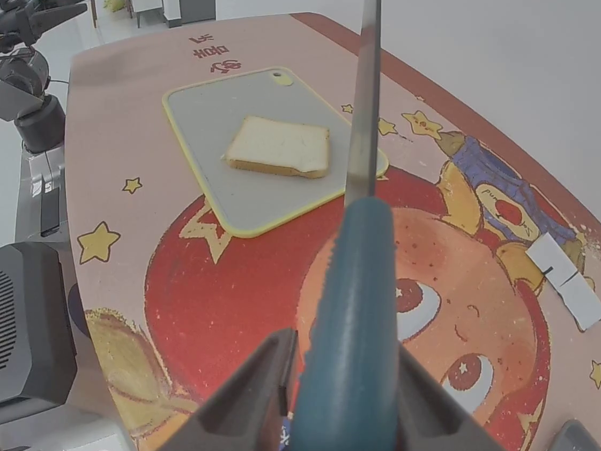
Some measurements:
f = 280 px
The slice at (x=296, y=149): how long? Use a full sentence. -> Along its longest axis, the slice at (x=296, y=149) measures 0.105 m.
